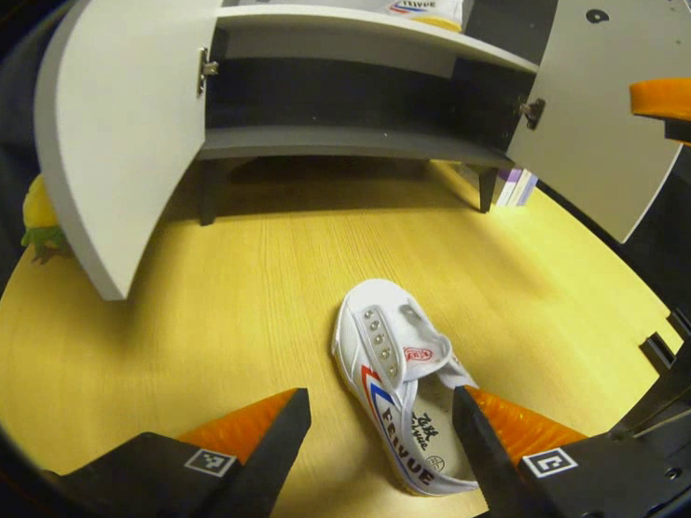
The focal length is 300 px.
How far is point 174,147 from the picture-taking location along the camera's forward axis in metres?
0.202

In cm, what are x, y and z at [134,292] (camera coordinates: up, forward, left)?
(-4.2, 27.4, 24.0)

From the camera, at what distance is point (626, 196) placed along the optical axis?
0.748ft

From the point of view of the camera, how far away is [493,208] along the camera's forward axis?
0.524m

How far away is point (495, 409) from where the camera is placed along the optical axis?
0.351ft

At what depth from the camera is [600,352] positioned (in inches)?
10.82

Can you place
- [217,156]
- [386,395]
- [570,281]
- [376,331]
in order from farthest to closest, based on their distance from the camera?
[570,281]
[217,156]
[376,331]
[386,395]

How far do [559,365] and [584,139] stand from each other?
0.333 m

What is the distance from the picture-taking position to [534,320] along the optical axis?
0.317 meters

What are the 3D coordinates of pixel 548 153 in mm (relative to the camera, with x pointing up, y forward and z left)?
(176, 331, -288)

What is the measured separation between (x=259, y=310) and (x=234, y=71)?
1.673 ft

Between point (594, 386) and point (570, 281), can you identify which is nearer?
point (594, 386)

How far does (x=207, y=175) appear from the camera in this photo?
0.340 meters

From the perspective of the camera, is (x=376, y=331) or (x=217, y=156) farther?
(x=217, y=156)

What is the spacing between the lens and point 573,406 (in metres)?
0.213

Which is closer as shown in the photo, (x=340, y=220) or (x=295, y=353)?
(x=295, y=353)

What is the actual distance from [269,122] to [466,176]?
1.450 ft

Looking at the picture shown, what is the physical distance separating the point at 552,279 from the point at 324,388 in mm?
382

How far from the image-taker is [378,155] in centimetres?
34.8

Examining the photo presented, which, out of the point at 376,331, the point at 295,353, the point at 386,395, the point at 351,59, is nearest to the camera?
the point at 386,395

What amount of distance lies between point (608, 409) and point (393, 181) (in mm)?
551

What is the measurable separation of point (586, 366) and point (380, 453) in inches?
11.04

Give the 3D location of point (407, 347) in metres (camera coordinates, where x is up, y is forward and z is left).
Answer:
(-0.072, 0.200, -0.043)
